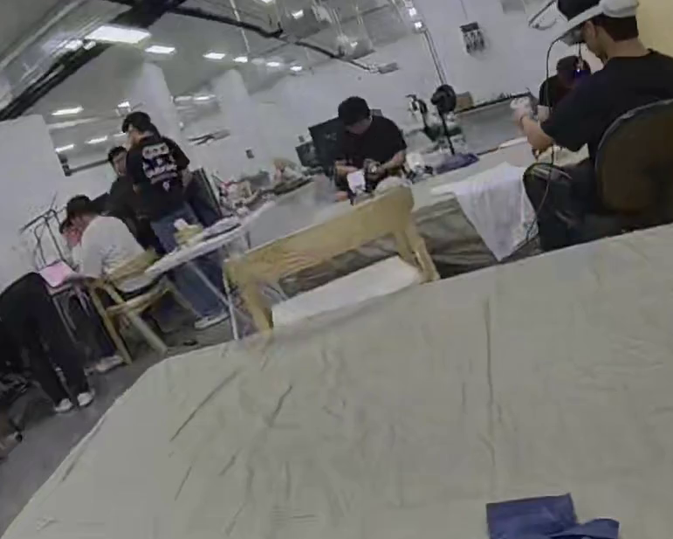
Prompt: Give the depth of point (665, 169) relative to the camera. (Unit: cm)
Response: 136.6 centimeters, roughly.

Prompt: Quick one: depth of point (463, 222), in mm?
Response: Its depth is about 2111 millimeters.

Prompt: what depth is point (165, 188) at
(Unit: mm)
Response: That's 3433 millimeters.

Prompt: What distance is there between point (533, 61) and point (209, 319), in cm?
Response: Approximately 507.8 centimeters.

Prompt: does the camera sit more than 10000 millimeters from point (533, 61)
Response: No.

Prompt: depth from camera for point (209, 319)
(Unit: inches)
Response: Estimated at 145.5 inches.

